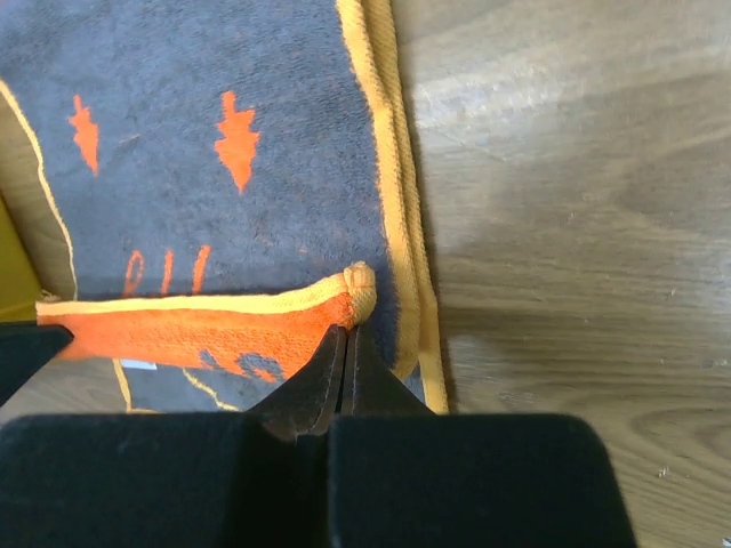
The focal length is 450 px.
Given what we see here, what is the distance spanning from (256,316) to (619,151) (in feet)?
0.438

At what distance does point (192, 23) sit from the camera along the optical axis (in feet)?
0.575

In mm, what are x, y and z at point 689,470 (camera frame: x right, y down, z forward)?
(93, 56, 128)

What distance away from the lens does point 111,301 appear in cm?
24.2

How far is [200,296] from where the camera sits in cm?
21.9

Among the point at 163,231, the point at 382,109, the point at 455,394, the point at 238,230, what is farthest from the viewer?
the point at 163,231

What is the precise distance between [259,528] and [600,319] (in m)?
0.118

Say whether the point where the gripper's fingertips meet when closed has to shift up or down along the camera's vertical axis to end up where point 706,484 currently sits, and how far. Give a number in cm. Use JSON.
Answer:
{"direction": "down", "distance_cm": 4.0}

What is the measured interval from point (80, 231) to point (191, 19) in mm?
158

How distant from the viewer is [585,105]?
4.61 inches

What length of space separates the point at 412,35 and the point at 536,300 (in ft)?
0.296

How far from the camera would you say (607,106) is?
0.376ft

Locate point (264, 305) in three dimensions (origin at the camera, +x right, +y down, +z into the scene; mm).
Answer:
(-40, 11, 173)

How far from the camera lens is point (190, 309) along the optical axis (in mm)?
205

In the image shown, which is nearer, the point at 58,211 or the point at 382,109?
the point at 382,109

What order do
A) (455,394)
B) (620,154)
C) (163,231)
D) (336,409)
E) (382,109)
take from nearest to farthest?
(336,409) → (620,154) → (382,109) → (455,394) → (163,231)

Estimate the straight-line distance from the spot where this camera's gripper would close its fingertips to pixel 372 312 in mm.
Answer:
15

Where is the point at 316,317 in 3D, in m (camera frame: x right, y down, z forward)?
(-0.018, 0.014, 0.156)

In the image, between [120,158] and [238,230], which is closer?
[238,230]

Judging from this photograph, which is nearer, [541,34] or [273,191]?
[541,34]

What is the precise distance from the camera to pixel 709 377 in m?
0.119

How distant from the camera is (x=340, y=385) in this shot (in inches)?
3.74

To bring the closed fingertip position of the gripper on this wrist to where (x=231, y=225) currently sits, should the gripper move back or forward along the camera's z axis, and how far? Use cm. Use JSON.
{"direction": "forward", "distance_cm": 4.6}

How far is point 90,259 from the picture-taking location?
10.64 inches

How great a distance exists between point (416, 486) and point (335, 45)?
5.73 inches

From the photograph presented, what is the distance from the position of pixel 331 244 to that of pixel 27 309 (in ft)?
0.952

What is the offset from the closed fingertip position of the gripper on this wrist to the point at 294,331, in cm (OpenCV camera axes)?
(-2.1, 0.1, 1.6)
